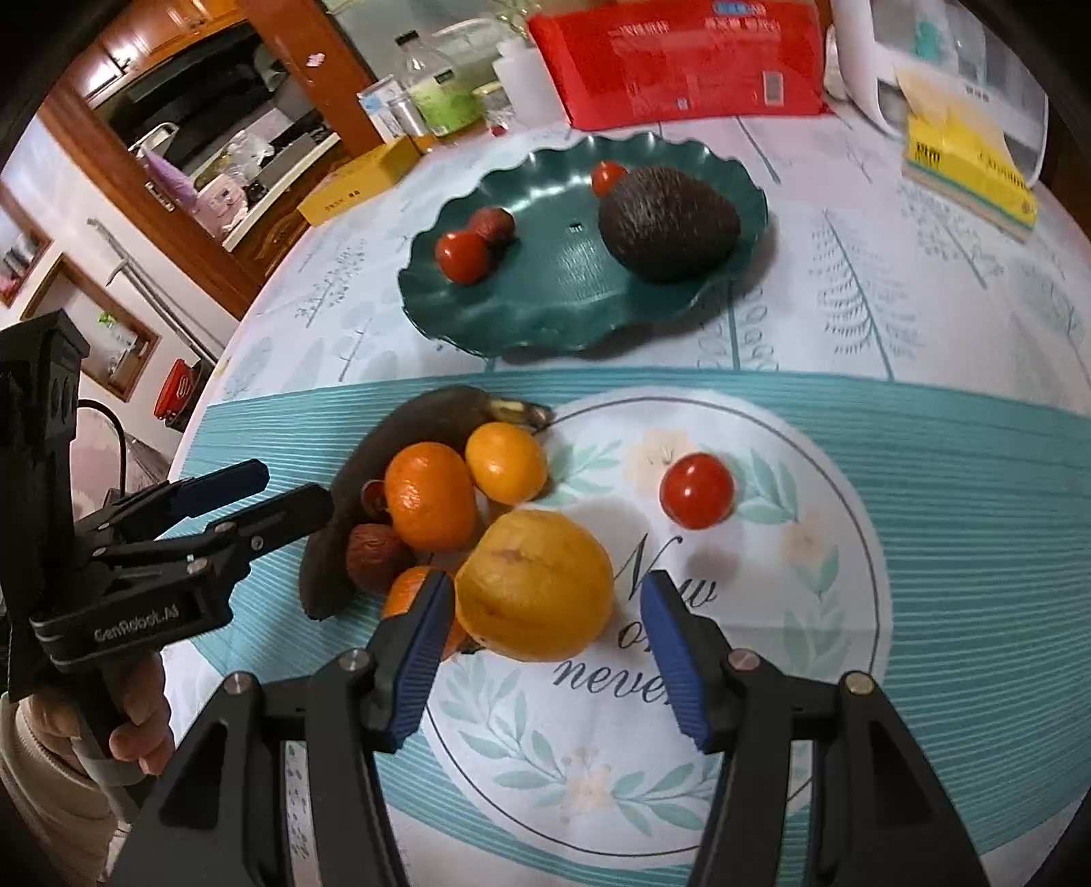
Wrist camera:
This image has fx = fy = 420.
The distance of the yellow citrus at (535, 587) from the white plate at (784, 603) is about 93 millimetres.
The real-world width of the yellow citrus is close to 47 millimetres.
